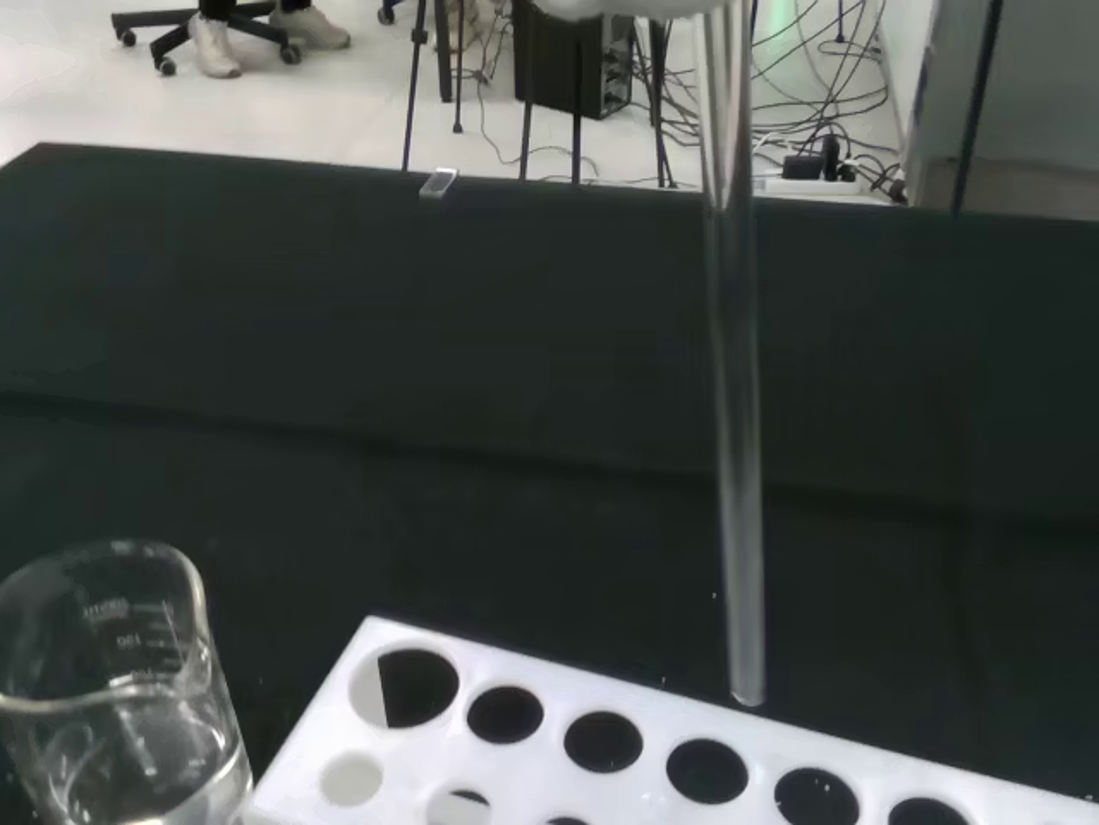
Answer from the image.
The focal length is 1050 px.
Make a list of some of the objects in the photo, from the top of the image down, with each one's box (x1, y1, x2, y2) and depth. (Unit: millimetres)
black computer tower: [512, 0, 634, 119], 2796 mm
black tripod: [630, 0, 759, 189], 2709 mm
clear glass beaker: [0, 540, 251, 825], 293 mm

